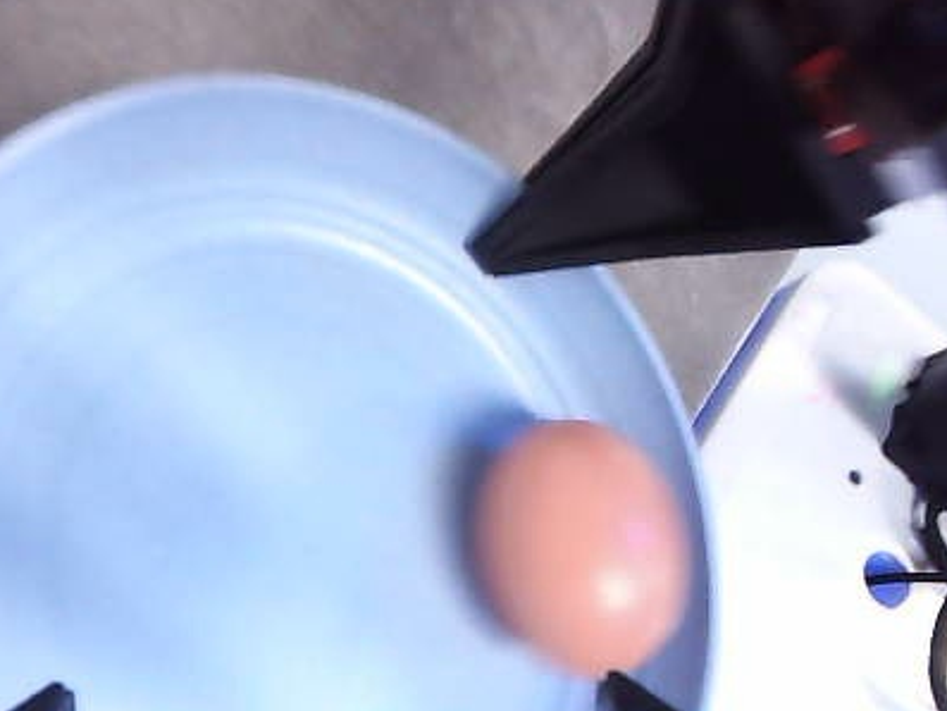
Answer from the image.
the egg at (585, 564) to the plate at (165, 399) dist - 10.0 cm.
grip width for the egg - 5.4 cm.
